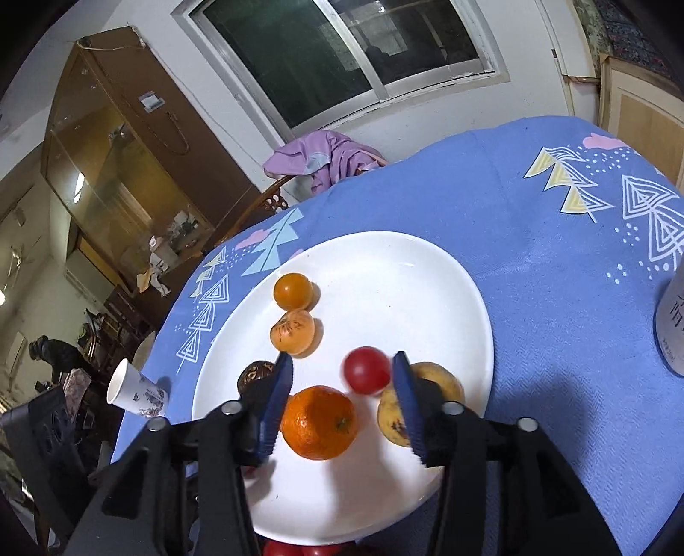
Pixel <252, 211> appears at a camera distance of 100.5 centimeters.
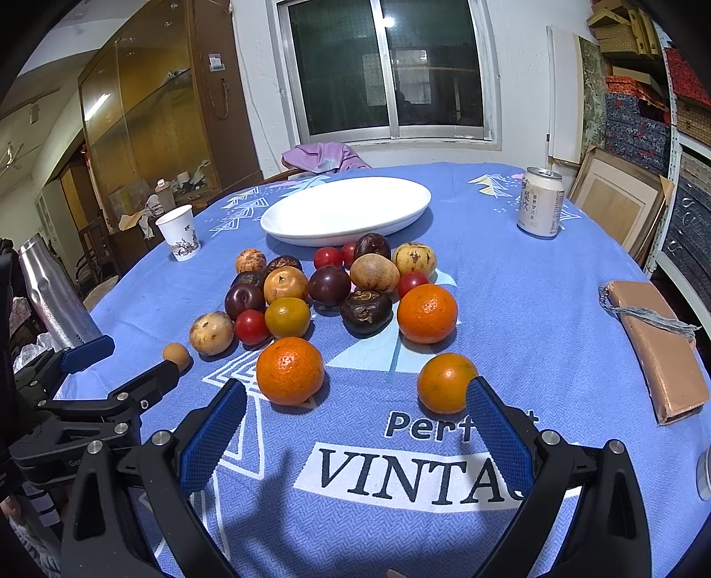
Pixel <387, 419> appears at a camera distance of 16.2 centimeters.
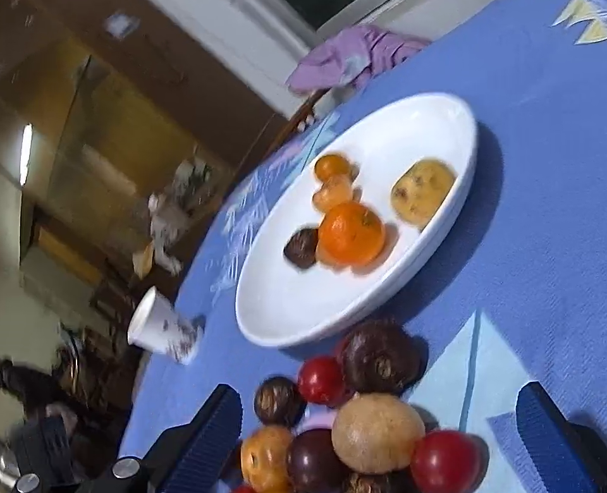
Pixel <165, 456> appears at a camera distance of 7.5 centimeters.
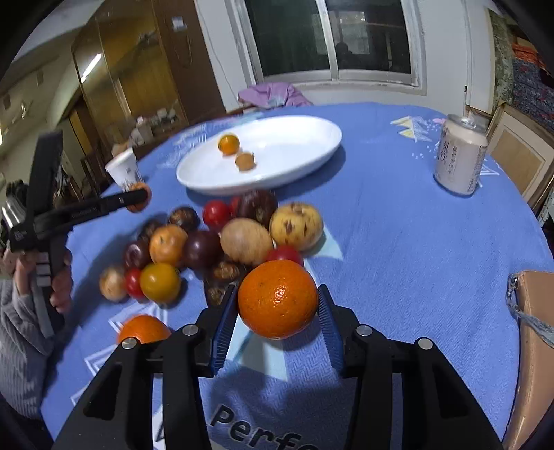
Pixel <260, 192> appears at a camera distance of 19.7 centimeters.
